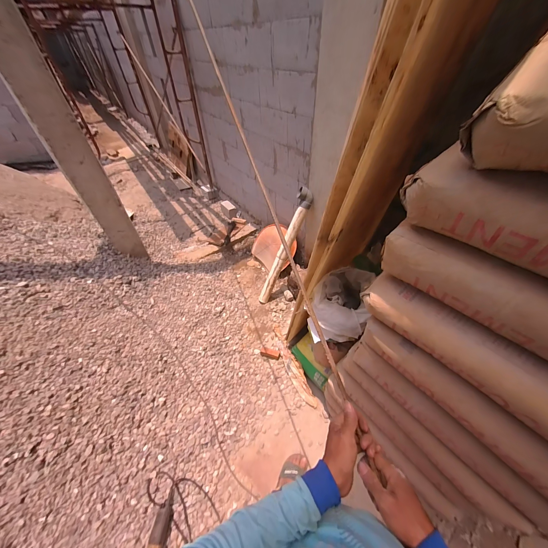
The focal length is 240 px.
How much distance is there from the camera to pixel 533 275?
14.33 inches

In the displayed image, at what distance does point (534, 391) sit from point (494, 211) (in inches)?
13.14

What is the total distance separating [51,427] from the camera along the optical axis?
3.232ft

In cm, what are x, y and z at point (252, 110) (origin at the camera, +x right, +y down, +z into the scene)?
(-15.6, -119.8, 172.6)

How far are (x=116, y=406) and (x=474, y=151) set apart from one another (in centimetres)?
154.6

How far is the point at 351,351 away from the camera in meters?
0.882

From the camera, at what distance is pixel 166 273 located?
1879 millimetres

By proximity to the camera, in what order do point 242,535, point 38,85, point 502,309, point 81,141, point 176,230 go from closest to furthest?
point 242,535 < point 502,309 < point 38,85 < point 81,141 < point 176,230

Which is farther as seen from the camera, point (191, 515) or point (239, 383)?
point (239, 383)

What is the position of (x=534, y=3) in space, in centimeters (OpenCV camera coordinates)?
(66.0, -68.5, 59.8)

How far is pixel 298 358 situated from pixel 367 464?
107.8 cm

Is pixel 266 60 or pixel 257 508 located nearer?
pixel 257 508

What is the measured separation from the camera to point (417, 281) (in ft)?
1.687

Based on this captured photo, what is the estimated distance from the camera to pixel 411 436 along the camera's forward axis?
0.781m

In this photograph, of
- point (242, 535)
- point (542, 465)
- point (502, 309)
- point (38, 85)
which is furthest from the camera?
point (38, 85)

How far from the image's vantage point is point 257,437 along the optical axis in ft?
4.185

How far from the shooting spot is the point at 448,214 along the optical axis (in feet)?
1.334

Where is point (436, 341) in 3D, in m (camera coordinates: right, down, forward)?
(0.363, 0.150, 0.527)

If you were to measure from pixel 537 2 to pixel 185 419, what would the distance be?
6.430 ft

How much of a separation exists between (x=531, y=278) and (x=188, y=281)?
1902mm

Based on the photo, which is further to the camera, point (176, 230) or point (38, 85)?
point (176, 230)

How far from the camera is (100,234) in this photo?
7.665 feet

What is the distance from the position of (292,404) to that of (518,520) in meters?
0.947
